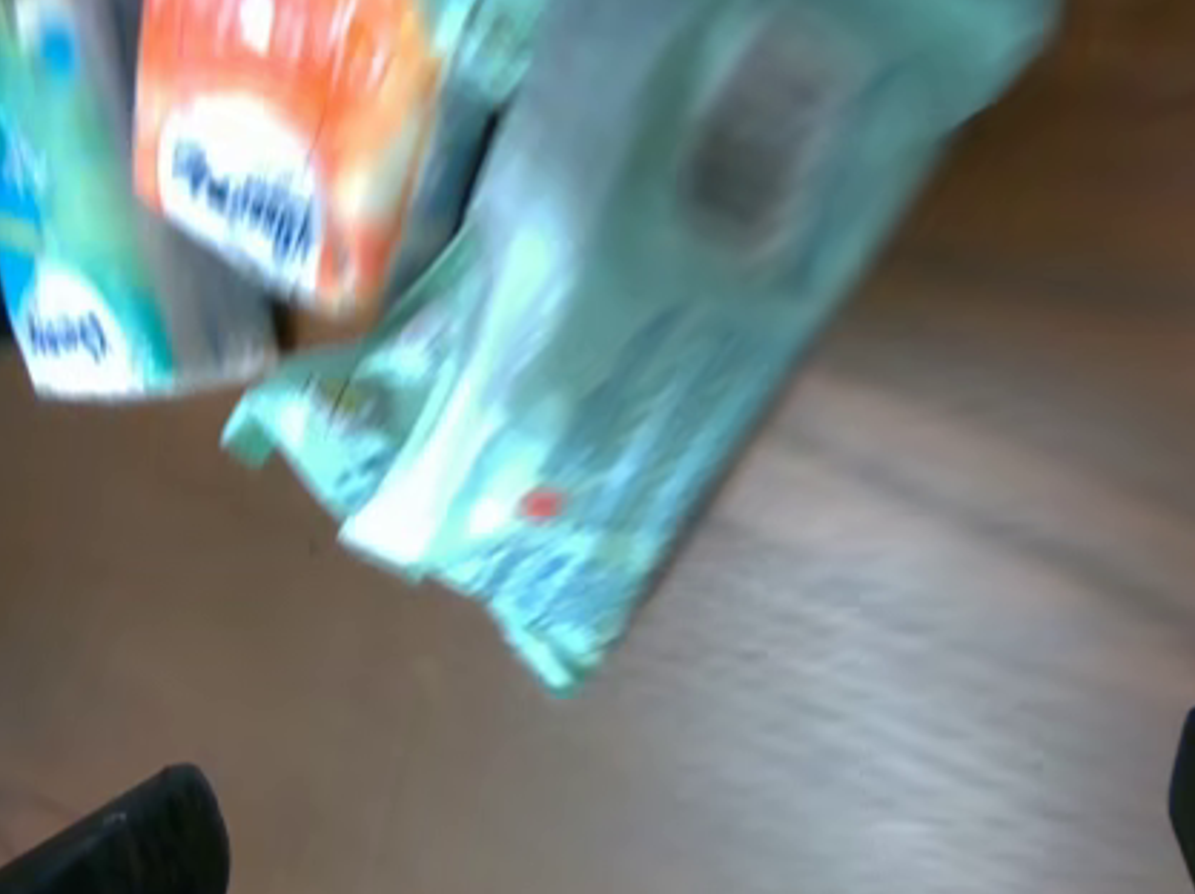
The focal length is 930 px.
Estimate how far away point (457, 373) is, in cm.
12.0
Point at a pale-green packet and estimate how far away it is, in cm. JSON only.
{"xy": [749, 95], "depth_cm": 10.5}
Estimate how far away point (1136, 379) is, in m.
0.12
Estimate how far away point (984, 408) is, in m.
0.13
